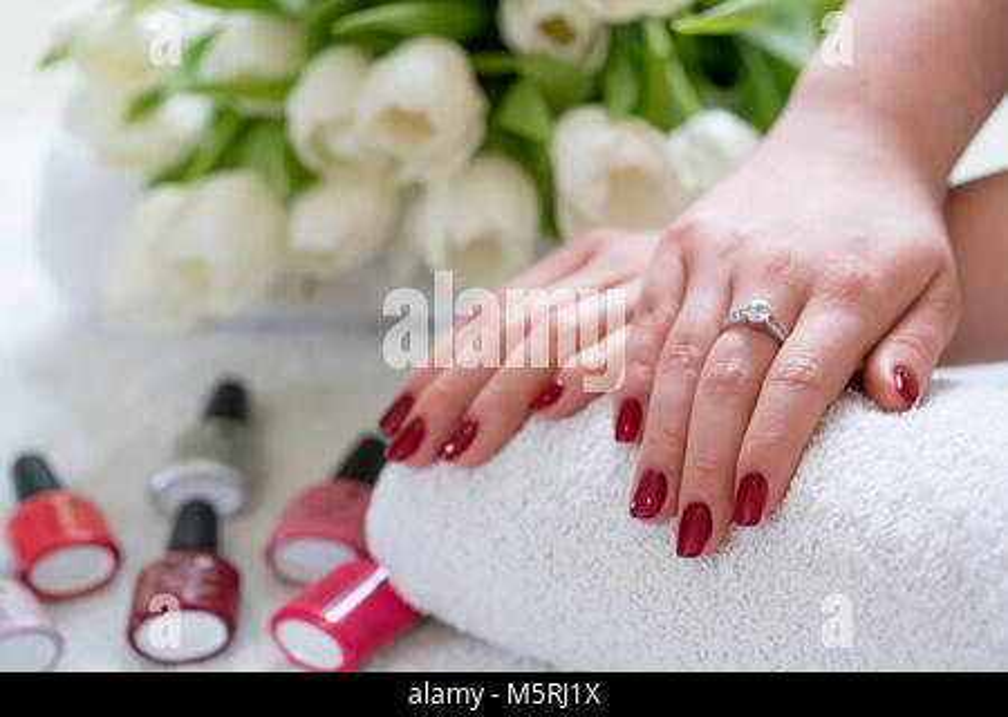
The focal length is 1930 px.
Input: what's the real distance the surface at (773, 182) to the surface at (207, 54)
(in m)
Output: ~0.285 meters
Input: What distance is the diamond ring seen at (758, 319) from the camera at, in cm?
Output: ~61.1 centimeters
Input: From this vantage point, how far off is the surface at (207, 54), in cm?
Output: ~83.2 centimeters
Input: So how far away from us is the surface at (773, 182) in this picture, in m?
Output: ~0.666 meters
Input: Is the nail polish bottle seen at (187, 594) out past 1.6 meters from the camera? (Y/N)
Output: N
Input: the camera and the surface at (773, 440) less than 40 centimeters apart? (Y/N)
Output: N
